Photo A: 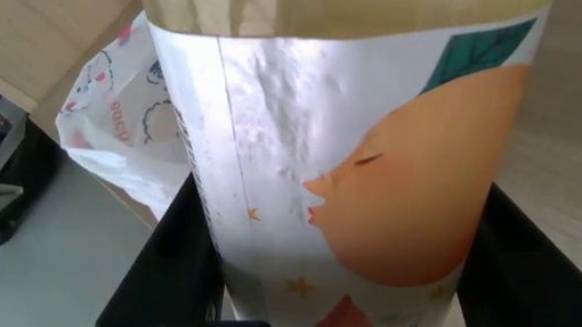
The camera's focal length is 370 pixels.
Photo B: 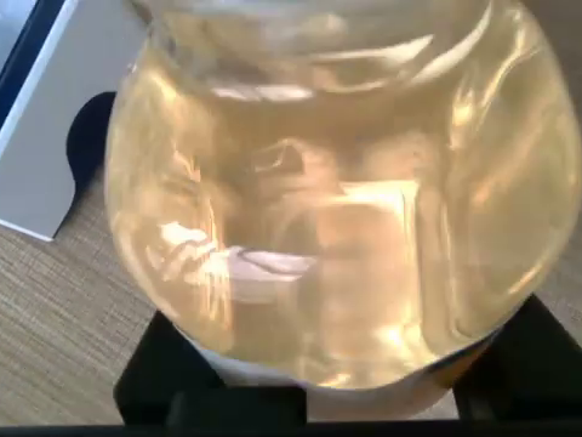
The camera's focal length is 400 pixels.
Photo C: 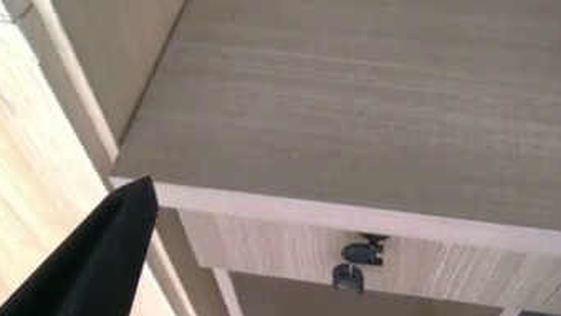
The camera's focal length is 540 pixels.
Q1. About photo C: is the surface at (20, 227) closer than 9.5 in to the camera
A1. No.

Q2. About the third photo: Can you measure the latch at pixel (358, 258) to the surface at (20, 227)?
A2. Around 10.6 in, point to point.

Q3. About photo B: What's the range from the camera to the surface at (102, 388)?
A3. I'd say 6.7 in.

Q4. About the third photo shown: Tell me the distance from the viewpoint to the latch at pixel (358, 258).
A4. The camera is 13.6 in from the latch at pixel (358, 258).

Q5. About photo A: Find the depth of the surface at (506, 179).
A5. Looks like 11.8 in.

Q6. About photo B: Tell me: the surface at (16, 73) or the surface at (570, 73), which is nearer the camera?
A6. It looks like the surface at (16, 73) is nearer.

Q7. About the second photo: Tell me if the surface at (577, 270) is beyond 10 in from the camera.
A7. No.

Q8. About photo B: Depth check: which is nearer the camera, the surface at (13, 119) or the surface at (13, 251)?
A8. The surface at (13, 119) sits closer.

